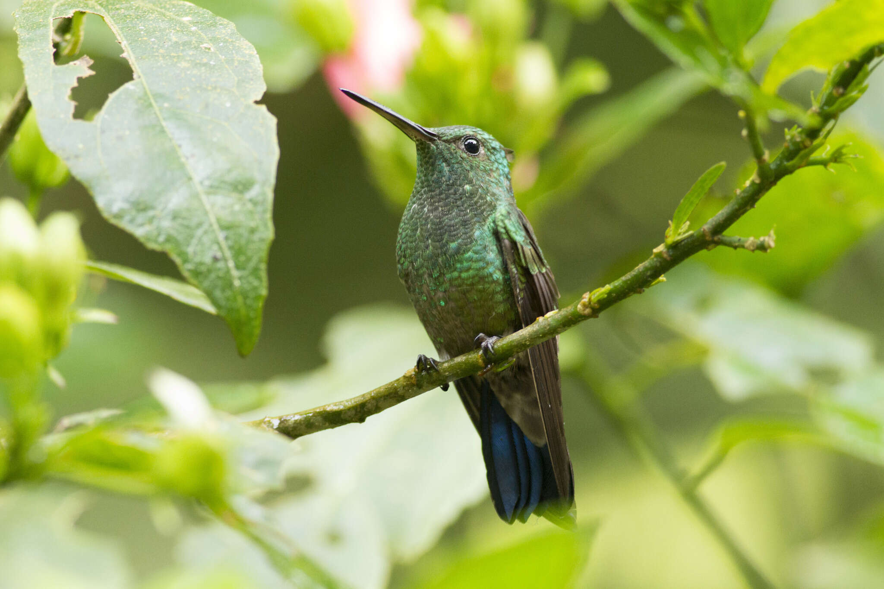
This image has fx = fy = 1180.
Between the green leaf at (757, 335) and the hummingbird at (482, 307), the distance is 12 cm.
For the green leaf at (757, 335), the width is 3 cm.
Of the two, the green leaf at (757, 335) and the hummingbird at (482, 307), the farther is the green leaf.
From the image, the width of the hummingbird at (482, 307) is estimated at 3 cm.
